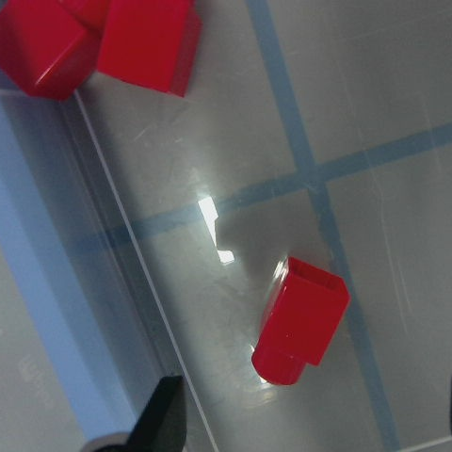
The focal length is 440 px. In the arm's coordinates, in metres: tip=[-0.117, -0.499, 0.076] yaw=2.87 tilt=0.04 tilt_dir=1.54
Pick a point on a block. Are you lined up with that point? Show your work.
Block: pixel (302, 325)
Spot straight below the gripper: (307, 336)
Offset right in the picture ≈ -0.002 m
Offset up in the picture ≈ 0.005 m
Picture right, in the arm's axes = (cos(yaw), sin(yaw)) = (cos(2.87), sin(2.87)) = (-0.963, 0.268)
Picture up, in the arm's axes = (-sin(yaw), cos(yaw)) = (-0.268, -0.963)
Move = offset right × picture right + offset up × picture up = -0.002 × (-0.963, 0.268) + 0.005 × (-0.268, -0.963) = (0.001, -0.005) m
Target = tip + move = (-0.117, -0.499) + (0.001, -0.005) = (-0.116, -0.504) m
Length of the move = √(0.001² + (-0.005)²) = 0.005 m
Lined up (within 0.02 m)? 0.005 < 0.02, so yes
